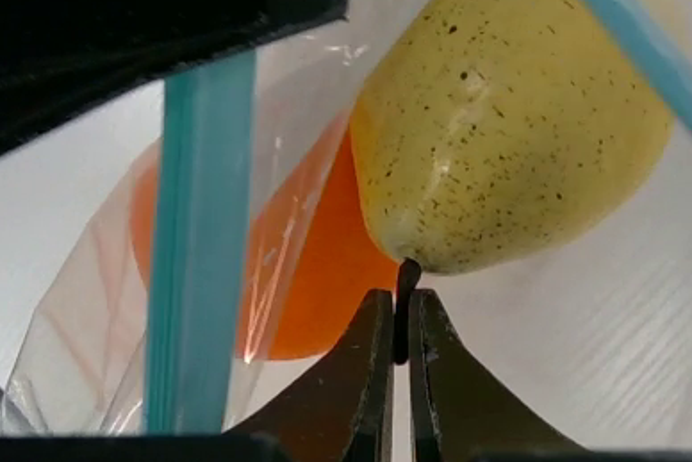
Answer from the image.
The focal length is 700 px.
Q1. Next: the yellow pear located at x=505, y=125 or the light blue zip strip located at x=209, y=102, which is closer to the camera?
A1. The light blue zip strip

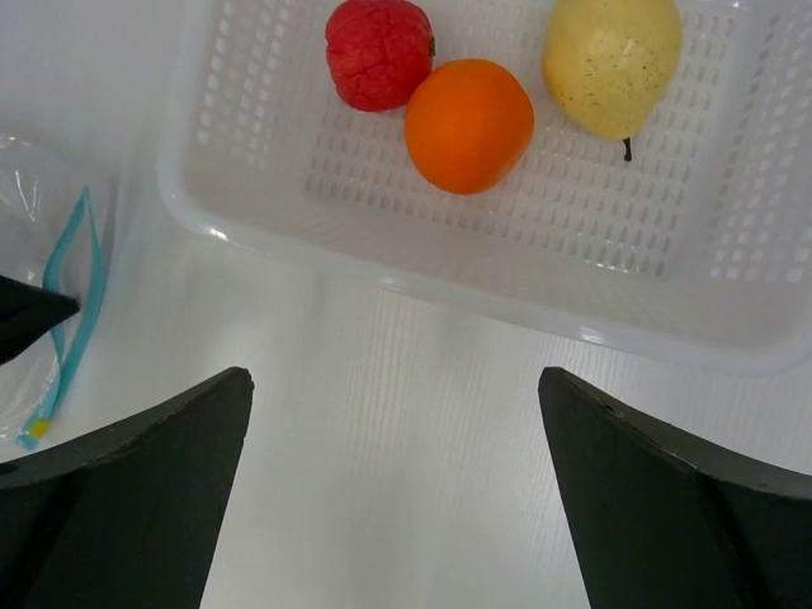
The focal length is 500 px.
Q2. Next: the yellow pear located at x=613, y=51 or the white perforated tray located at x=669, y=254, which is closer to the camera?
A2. The yellow pear

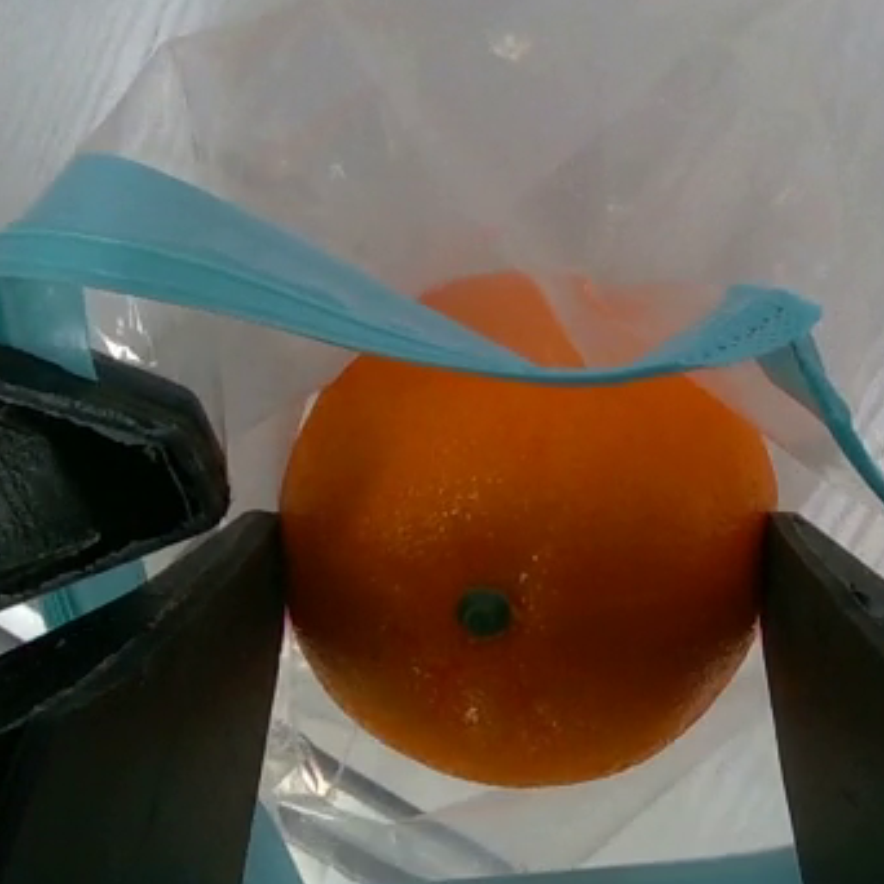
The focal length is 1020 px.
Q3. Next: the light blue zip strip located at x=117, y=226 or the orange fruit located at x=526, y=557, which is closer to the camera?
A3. The light blue zip strip

